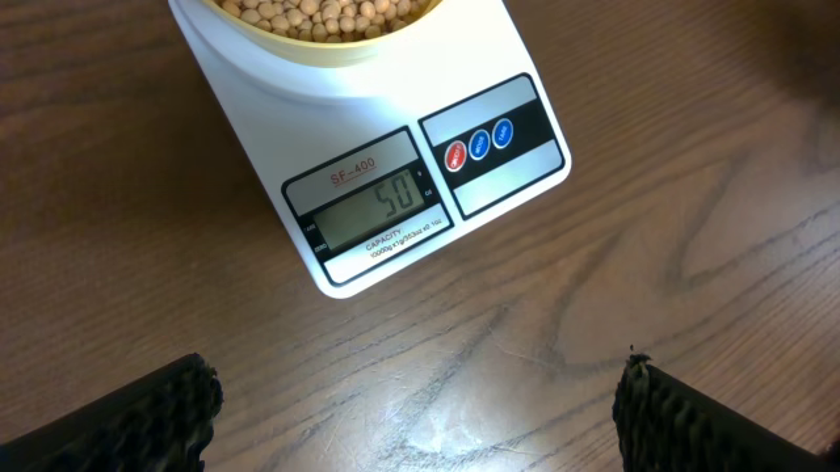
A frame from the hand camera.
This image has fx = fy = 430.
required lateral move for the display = Left.
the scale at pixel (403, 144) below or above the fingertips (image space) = Above.
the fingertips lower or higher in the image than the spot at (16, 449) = Higher.
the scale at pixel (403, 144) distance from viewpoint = 20.7 cm.
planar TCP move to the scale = Left 0.9 cm, then up 2.1 cm.
